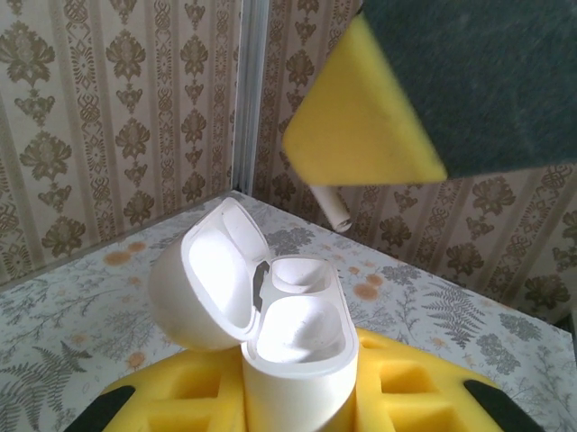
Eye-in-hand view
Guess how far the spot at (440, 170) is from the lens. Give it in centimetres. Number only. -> 6.7
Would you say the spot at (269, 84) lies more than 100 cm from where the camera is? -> No.
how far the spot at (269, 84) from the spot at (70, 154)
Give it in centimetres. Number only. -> 42.6
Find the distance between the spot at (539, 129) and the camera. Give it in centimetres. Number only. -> 6.1
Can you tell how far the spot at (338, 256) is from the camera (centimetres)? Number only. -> 65.9
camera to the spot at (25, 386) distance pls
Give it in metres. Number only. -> 0.368
